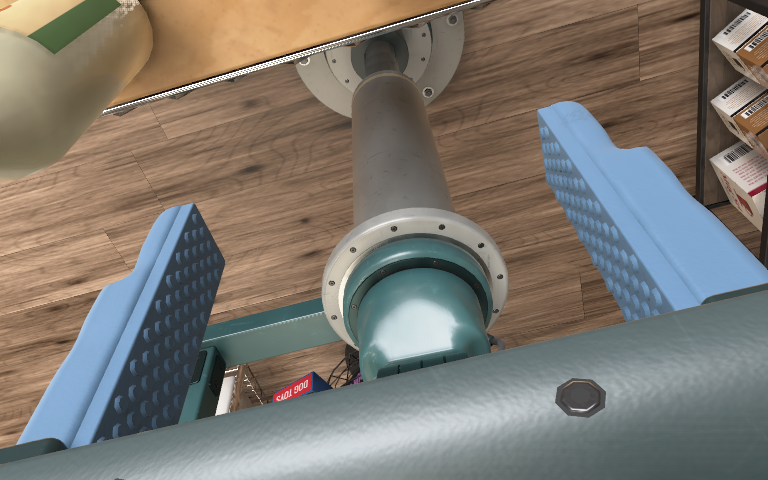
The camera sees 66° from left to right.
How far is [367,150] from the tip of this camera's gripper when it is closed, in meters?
0.587

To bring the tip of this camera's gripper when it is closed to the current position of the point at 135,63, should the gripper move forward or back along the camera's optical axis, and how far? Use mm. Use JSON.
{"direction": "forward", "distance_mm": 246}

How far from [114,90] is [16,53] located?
0.276ft

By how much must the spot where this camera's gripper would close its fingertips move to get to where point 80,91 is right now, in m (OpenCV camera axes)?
(-0.156, -0.065, 0.162)

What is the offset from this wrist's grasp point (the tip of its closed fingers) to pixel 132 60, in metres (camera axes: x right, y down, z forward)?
(-0.162, -0.105, 0.239)

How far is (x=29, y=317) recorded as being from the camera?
172.0 centimetres

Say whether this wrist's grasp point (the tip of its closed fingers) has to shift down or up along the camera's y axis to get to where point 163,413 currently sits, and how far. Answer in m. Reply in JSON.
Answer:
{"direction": "down", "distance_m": 0.045}

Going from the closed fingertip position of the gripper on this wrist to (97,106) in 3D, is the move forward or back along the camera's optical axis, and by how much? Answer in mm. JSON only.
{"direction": "forward", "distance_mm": 187}

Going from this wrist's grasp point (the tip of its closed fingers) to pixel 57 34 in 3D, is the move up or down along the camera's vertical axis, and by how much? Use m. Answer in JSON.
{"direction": "up", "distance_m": 0.095}

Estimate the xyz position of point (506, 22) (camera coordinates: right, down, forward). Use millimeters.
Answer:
(272, -483, 1324)

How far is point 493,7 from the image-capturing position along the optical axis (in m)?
1.305

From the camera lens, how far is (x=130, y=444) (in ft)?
0.228

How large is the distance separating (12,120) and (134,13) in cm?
16.3

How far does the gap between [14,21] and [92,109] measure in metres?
0.054

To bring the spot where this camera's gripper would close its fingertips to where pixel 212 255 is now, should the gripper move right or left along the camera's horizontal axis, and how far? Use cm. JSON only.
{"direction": "left", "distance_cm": 4.1}

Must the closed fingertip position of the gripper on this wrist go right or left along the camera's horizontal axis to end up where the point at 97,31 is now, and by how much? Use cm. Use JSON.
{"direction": "left", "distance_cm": 16.5}

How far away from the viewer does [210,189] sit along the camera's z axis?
4.983 feet

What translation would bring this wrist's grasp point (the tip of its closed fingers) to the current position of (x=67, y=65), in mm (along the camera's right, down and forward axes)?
(-160, -77, 156)

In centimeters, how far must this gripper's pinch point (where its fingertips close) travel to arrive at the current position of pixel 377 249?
37.7

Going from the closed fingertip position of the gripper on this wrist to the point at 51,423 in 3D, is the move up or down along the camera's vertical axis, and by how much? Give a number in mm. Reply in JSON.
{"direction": "down", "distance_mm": 42}
